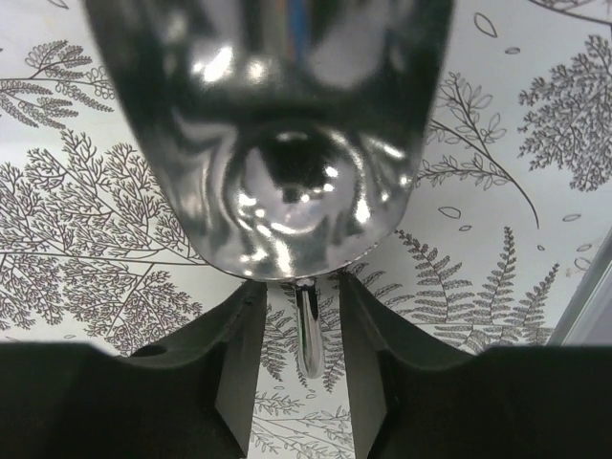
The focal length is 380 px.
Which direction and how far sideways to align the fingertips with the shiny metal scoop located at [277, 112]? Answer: 7 mm left
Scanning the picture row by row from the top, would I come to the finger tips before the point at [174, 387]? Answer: yes
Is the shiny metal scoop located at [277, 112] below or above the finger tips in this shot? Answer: above
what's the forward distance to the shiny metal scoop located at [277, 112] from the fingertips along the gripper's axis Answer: 13 mm
